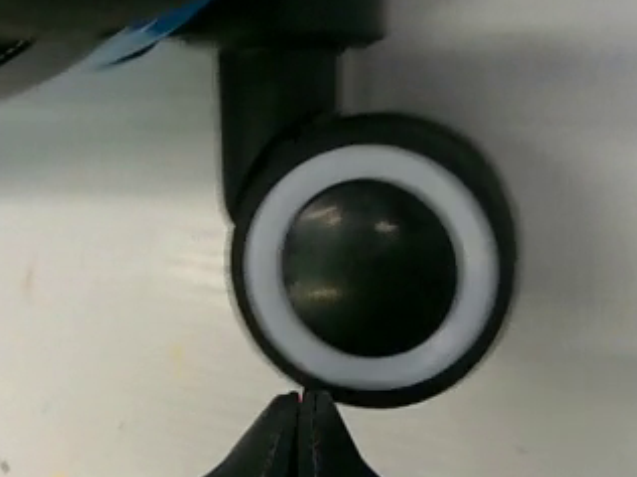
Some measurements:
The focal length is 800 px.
the spot at (436, 417) distance to camera = 8 in
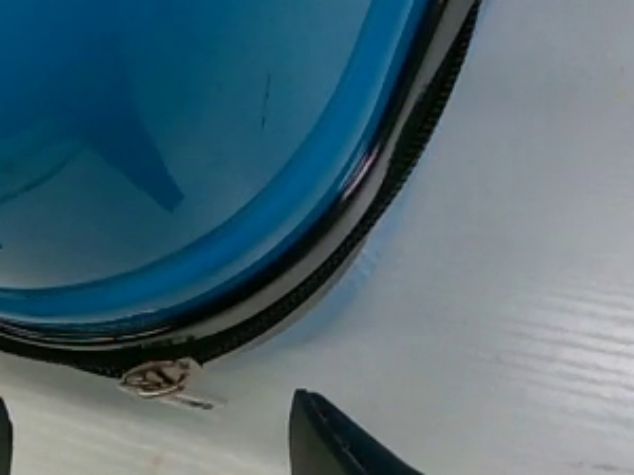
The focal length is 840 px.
the spot at (430, 271) distance to camera = 11 in
